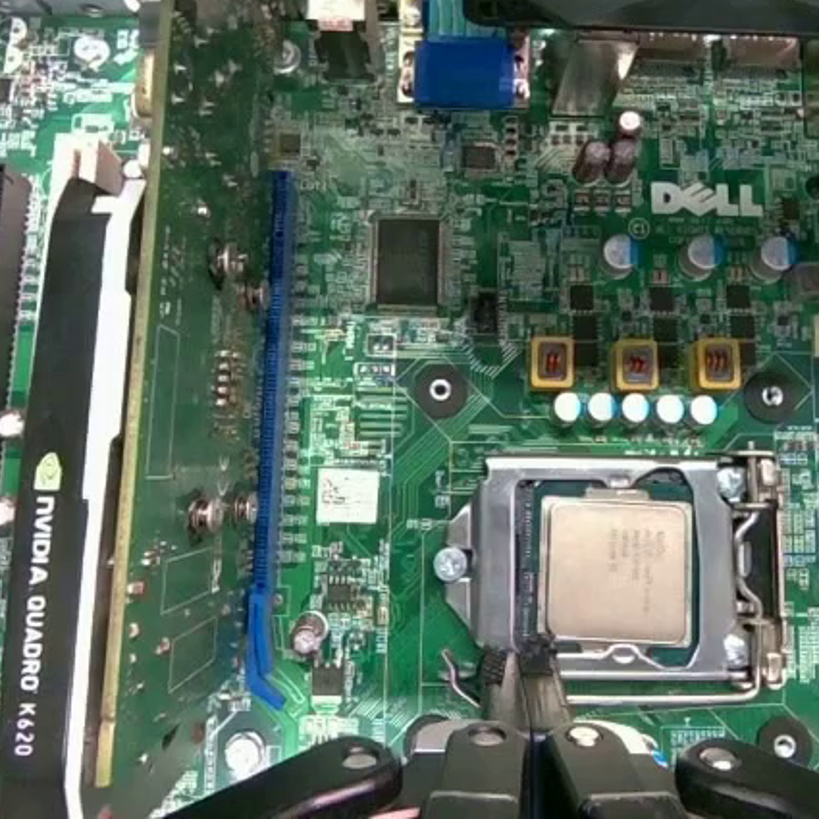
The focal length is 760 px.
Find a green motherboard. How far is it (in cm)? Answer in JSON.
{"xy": [488, 357], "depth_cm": 17.2}
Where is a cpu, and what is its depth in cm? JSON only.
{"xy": [617, 567], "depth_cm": 16.0}
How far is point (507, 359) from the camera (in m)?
0.172
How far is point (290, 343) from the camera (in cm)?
17.1
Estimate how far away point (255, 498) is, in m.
0.143
